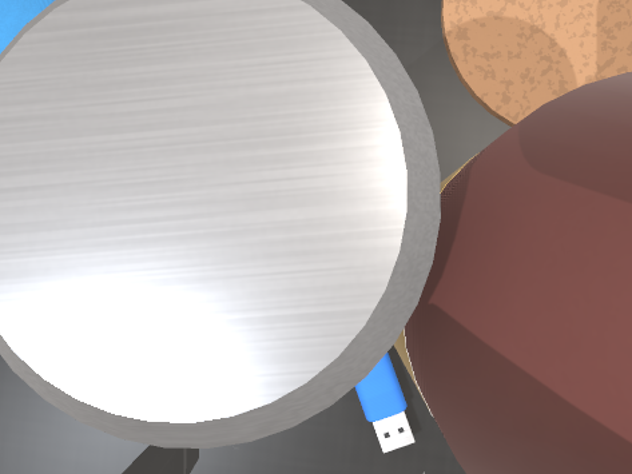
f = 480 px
### How far off is the USB stick at column 385, row 406 from the spot at pixel column 422, row 78? Reply in plain English.
Estimated: 12.2cm.

### Depth-wise, which is further back, the coaster at column 571, row 6 or the bottle at column 604, row 319? Reply in plain English.
It would be the coaster.

### Camera-wise, the can at column 195, row 200 or the USB stick at column 385, row 406, which is closer? Reply in plain English.
The can, by the look of it.

